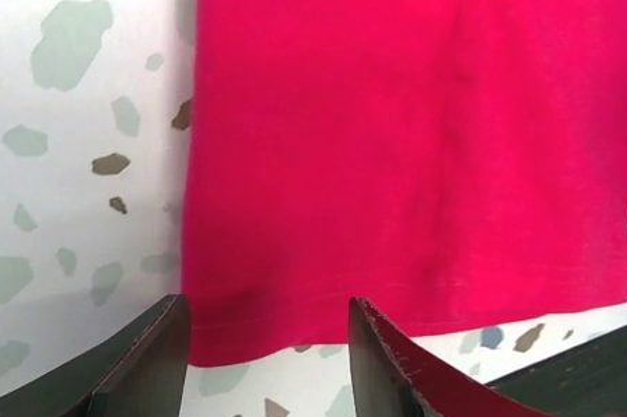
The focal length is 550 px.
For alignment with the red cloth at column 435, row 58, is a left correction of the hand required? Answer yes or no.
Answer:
No.
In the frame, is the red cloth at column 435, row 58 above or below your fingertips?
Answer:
Above.
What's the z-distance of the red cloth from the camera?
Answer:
7.5 inches.
